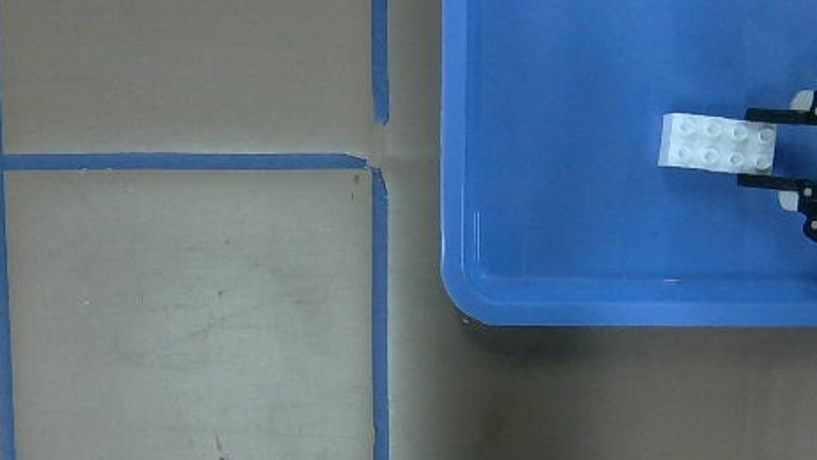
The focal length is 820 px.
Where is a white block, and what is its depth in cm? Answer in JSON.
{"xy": [722, 145], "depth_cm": 49.3}
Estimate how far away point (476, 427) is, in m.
0.527
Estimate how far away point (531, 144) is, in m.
0.511
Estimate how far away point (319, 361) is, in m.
0.523
